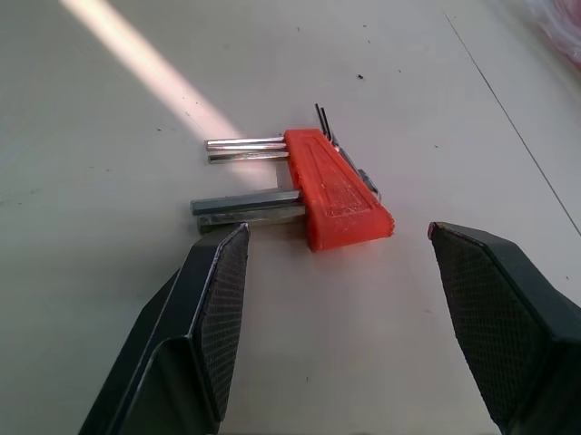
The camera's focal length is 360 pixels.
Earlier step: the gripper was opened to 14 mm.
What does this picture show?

A red plastic holder with metal keys or rods sticking out of it lies on a pale surface, between two dark gripper fingers.

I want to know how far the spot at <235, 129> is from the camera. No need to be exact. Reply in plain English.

5 inches or so.

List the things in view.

Red holder with metal rods, two dark gripper fingers, pale tabletop, clear plastic at the corner

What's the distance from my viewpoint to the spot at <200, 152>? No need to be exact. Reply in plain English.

About 5 inches from the camera.

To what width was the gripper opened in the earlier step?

14 mm

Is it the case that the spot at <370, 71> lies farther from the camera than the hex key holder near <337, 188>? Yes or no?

Yes.

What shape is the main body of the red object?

It is a tapered wedge, narrow at one end and wide at the other.

